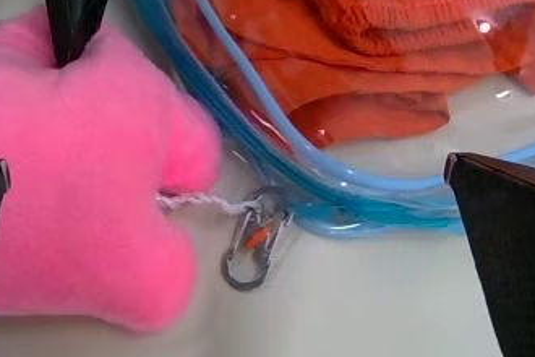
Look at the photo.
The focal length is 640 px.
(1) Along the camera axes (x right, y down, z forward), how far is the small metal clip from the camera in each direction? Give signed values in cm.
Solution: (1.8, 3.6, 21.3)
